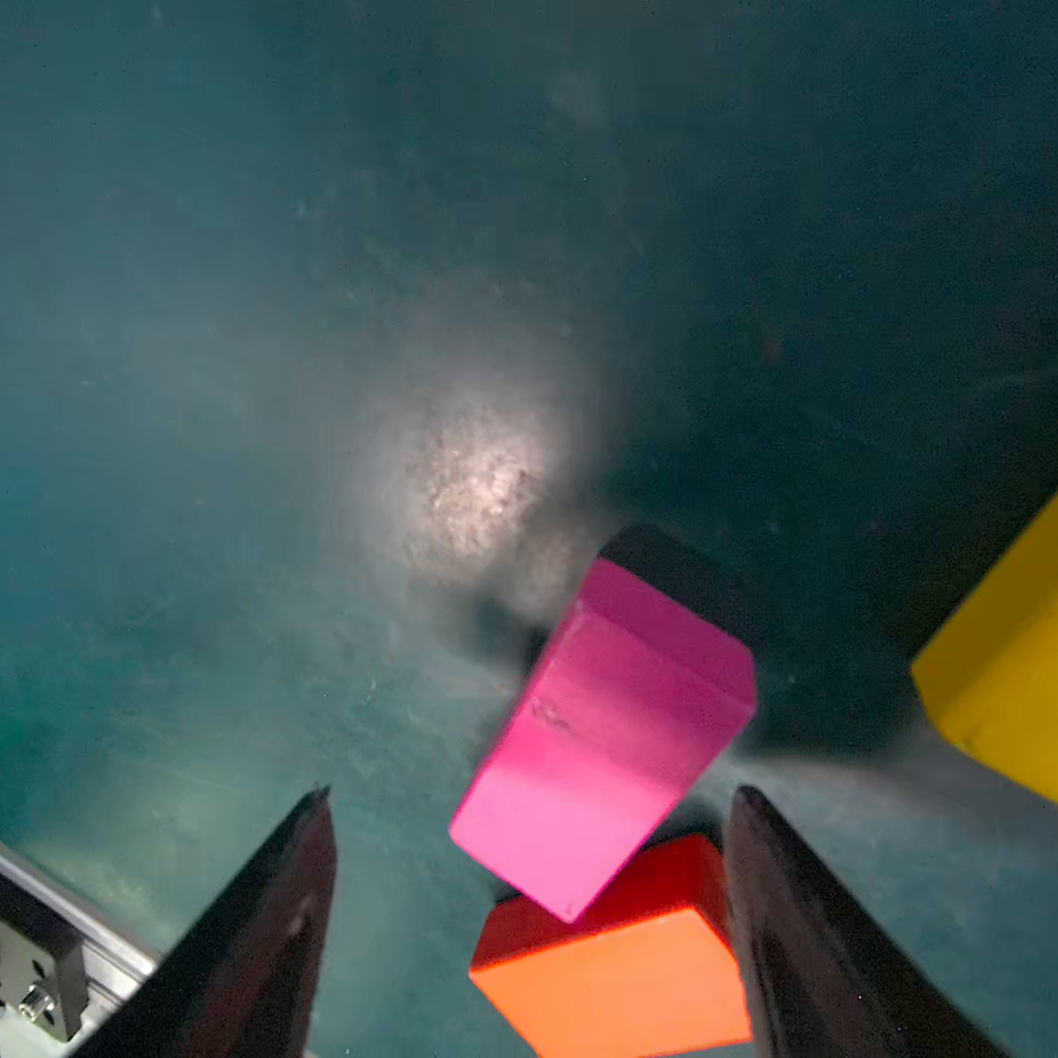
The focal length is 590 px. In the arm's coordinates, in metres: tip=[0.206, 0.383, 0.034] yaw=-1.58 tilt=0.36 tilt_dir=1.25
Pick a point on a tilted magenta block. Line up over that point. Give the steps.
Tilted magenta block: pixel (603, 732)
Where the gripper would land: (535, 805)
Error right in the image ≈ 0.011 m
Error up in the image ≈ 0.018 m
Image right, in the arm's axes = (cos(yaw), sin(yaw)) = (cos(-1.58), sin(-1.58)) = (-0.009, -1.000)
Image up, in the arm's axes = (-sin(yaw), cos(yaw)) = (1.000, -0.009)
Move = error right × image right + error up × image up = 0.011 × (-0.009, -1.000) + 0.018 × (1.000, -0.009) = (0.018, -0.011) m
Target = tip + move = (0.206, 0.383) + (0.018, -0.011) = (0.224, 0.372) m
Distance to move = √(0.018² + (-0.011)²) = 0.021 m
Lined up already (within 0.02 m)? 0.021 ≥ 0.02, so no
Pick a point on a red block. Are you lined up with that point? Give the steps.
Red block: pixel (613, 954)
Where the gripper would land: (535, 805)
Error right in the image ≈ 0.015 m
Error up in the image ≈ -0.031 m
Image right, in the arm's axes = (cos(yaw), sin(yaw)) = (cos(-1.58), sin(-1.58)) = (-0.009, -1.000)
Image up, in the arm's axes = (-sin(yaw), cos(yaw)) = (1.000, -0.009)
Move = error right × image right + error up × image up = 0.015 × (-0.009, -1.000) + (-0.031) × (1.000, -0.009) = (-0.031, -0.015) m
Target = tip + move = (0.206, 0.383) + (-0.031, -0.015) = (0.175, 0.368) m
Distance to move = √((-0.031)² + (-0.015)²) = 0.034 m
Lined up (within 0.02 m)? 0.034 ≥ 0.02, so no
